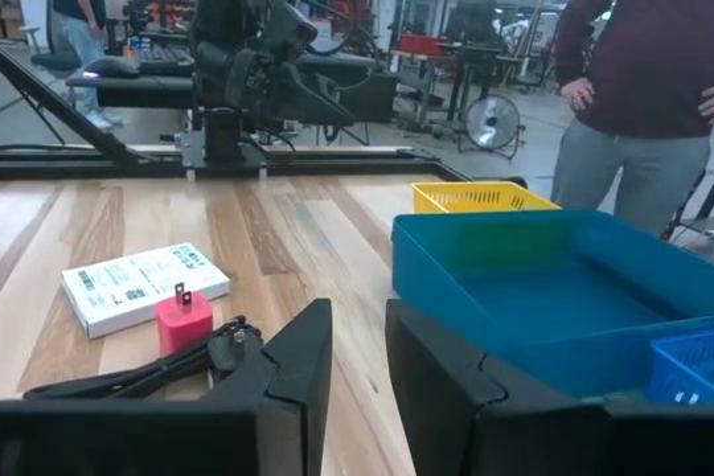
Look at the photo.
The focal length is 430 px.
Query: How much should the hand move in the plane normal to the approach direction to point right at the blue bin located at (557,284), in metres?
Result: 0.237 m right, then 0.144 m down.
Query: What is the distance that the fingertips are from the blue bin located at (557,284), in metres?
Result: About 0.413 m.
